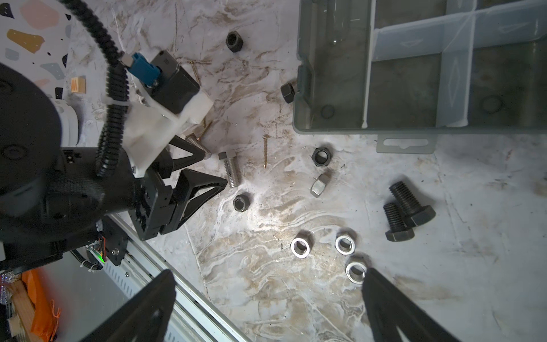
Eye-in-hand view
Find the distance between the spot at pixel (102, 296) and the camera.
about 44.1 cm
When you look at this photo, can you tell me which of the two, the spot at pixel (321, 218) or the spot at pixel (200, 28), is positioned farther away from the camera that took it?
the spot at pixel (200, 28)
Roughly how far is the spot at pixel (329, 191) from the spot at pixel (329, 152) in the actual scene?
about 4.5 cm
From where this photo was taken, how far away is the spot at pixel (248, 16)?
about 26.4 cm
